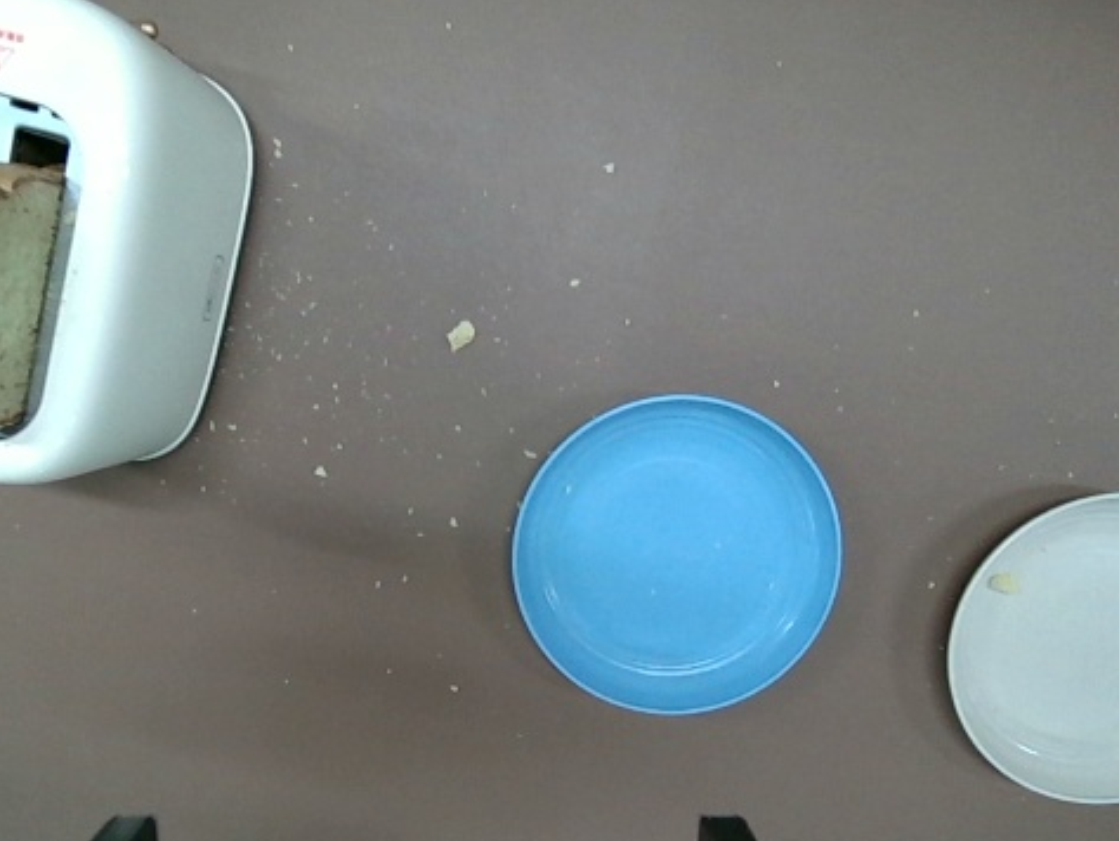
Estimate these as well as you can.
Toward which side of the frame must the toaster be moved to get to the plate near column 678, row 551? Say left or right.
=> right
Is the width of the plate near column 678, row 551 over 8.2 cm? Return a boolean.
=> true
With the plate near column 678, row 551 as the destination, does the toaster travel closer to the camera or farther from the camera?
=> farther
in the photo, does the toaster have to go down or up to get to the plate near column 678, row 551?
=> down
